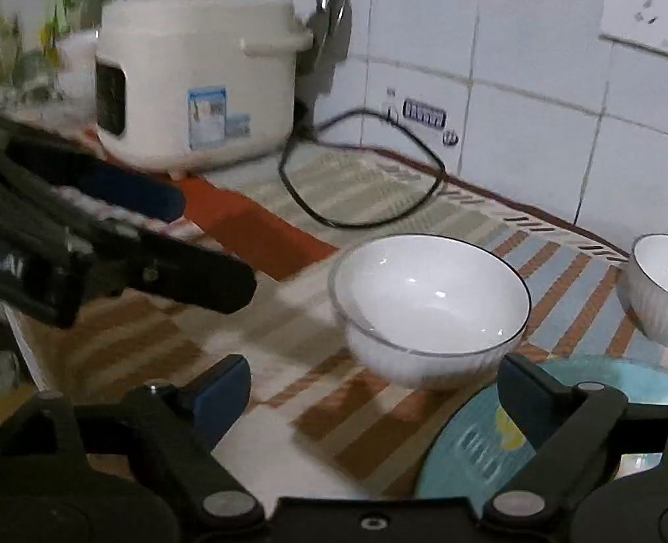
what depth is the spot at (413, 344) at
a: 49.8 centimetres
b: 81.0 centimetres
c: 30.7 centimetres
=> c
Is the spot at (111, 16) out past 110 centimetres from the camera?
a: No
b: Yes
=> a
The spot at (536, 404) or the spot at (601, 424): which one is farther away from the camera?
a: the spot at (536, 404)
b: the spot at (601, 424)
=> a
